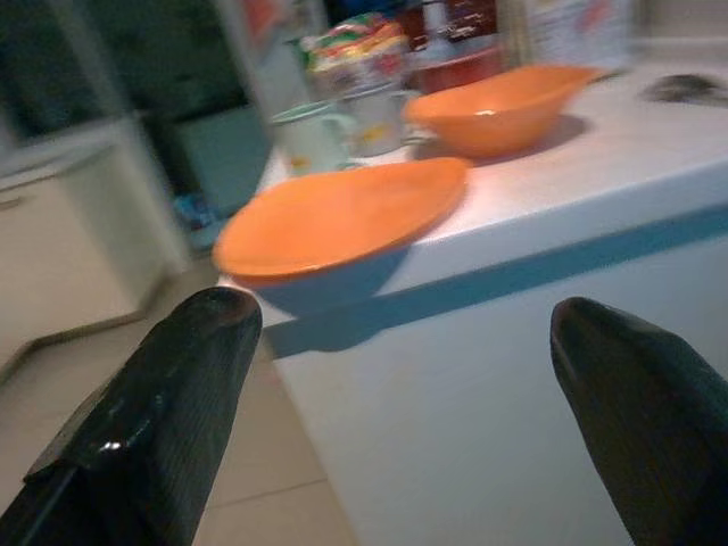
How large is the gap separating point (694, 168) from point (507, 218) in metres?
0.132

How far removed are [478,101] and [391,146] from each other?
117mm

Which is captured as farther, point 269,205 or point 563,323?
point 269,205

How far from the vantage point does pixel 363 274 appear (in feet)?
1.077

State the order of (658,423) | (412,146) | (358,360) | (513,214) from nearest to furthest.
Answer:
(658,423) → (513,214) → (358,360) → (412,146)

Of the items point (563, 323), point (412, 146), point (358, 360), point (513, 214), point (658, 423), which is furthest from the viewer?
point (412, 146)

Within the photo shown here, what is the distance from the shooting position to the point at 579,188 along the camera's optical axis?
340 mm

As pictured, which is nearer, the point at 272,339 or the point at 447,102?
the point at 272,339

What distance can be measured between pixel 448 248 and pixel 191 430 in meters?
0.273

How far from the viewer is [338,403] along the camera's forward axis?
1.359ft

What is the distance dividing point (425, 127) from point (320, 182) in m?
0.124

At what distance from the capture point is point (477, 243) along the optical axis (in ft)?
1.076

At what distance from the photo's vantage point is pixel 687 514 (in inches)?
2.41

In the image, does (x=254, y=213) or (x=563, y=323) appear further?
(x=254, y=213)

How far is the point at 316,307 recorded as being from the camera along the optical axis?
0.339m

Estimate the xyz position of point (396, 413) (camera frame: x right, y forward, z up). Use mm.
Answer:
(25, 427, -129)

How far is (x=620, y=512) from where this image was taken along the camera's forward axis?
0.077m

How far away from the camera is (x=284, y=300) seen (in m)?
0.333

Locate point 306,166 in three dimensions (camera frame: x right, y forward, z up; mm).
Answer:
(-74, 547, 126)

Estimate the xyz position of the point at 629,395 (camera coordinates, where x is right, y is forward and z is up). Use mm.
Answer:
(41, 72, -19)

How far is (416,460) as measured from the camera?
46.2 cm

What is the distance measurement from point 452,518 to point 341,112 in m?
0.494

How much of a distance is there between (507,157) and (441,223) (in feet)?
0.483
